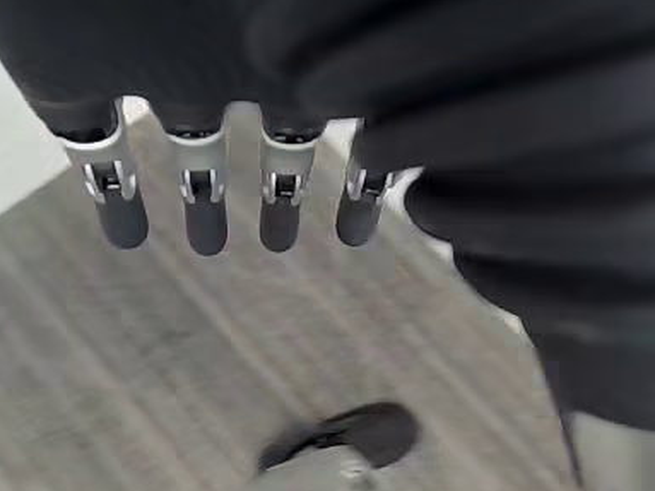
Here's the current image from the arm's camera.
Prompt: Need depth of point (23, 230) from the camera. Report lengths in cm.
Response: 61.7 cm.

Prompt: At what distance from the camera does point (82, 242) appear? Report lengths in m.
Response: Somewhere near 0.619 m.

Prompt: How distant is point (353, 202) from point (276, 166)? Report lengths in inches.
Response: Around 1.1 in.

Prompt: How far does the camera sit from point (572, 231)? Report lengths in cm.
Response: I'd estimate 6.6 cm.

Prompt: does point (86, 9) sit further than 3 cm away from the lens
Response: Yes

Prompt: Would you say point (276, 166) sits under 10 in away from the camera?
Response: Yes

